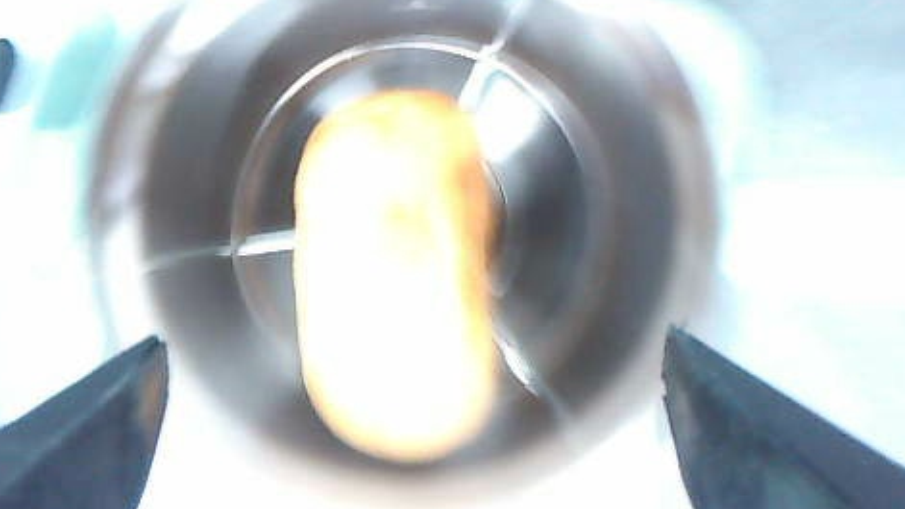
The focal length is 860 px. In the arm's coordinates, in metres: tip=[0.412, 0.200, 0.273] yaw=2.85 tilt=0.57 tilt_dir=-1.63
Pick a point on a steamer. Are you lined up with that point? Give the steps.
Steamer: at (168, 216)
Where the gripper would land: (472, 340)
Error right in the picture ≈ -0.083 m
Error up in the picture ≈ 0.033 m
Picture right, in the arm's axes = (cos(yaw), sin(yaw)) = (cos(2.85), sin(2.85)) = (-0.958, 0.287)
Picture up, in the arm's axes = (-sin(yaw), cos(yaw)) = (-0.287, -0.958)
Move = error right * picture right + error up * picture up = -0.083 * (-0.958, 0.287) + 0.033 * (-0.287, -0.958) = (0.070, -0.055) m
Target = tip + move = (0.412, 0.200) + (0.070, -0.055) = (0.482, 0.145) m
Distance to move = sqrt(0.070^2 + (-0.055)^2) = 0.089 m
Lined up (within 0.02 m)? 0.089 >= 0.02, so no
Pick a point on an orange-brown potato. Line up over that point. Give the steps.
Orange-brown potato: at (391, 269)
Where the gripper would land: (472, 340)
Error right in the picture ≈ -0.019 m
Error up in the picture ≈ 0.017 m
Picture right, in the arm's axes = (cos(yaw), sin(yaw)) = (cos(2.85), sin(2.85)) = (-0.958, 0.287)
Picture up, in the arm's axes = (-sin(yaw), cos(yaw)) = (-0.287, -0.958)
Move = error right * picture right + error up * picture up = -0.019 * (-0.958, 0.287) + 0.017 * (-0.287, -0.958) = (0.013, -0.022) m
Target = tip + move = (0.412, 0.200) + (0.013, -0.022) = (0.425, 0.178) m
Distance to move = sqrt(0.013^2 + (-0.022)^2) = 0.026 m
Lined up to begin with (within 0.02 m)? 0.026 >= 0.02, so no
